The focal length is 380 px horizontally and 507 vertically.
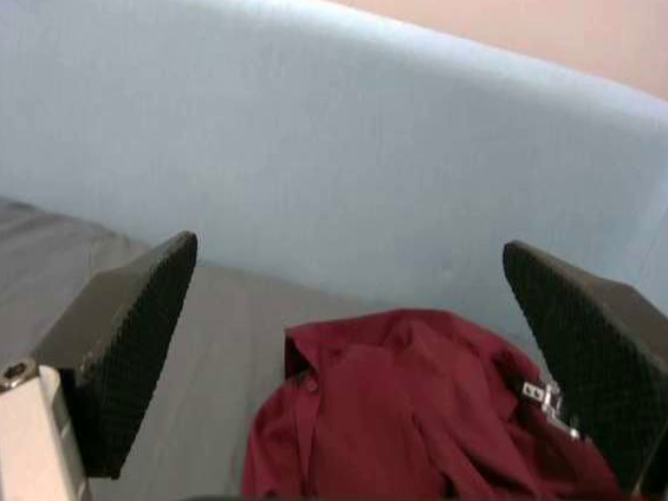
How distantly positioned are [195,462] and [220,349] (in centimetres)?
13.3

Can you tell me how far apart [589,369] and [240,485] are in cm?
33.8

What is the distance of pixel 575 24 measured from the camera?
739 millimetres

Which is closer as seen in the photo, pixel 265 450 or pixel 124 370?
pixel 124 370

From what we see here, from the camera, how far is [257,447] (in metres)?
0.36

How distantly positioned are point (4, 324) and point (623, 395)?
1.824 feet

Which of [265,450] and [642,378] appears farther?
[265,450]

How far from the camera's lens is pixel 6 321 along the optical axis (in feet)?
1.39

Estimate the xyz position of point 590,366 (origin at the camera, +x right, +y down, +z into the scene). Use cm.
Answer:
(5.9, 2.0, 9.0)

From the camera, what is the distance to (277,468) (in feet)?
1.15

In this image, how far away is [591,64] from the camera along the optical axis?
76.5 cm

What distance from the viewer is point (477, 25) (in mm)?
743

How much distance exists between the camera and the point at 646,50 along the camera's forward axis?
753mm

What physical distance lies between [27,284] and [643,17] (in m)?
1.07

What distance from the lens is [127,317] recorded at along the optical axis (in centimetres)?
8.3

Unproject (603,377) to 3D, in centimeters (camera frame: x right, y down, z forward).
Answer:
(6.0, 2.1, 8.7)

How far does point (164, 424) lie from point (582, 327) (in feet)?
1.28

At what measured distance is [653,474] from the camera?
0.08 m

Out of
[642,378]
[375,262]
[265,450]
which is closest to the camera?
[642,378]

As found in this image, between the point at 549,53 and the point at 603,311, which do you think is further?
the point at 549,53

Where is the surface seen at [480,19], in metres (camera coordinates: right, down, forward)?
(0.279, -0.331, 0.740)

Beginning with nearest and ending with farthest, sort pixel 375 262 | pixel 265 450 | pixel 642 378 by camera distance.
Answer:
pixel 642 378, pixel 265 450, pixel 375 262

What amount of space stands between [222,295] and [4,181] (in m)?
0.47
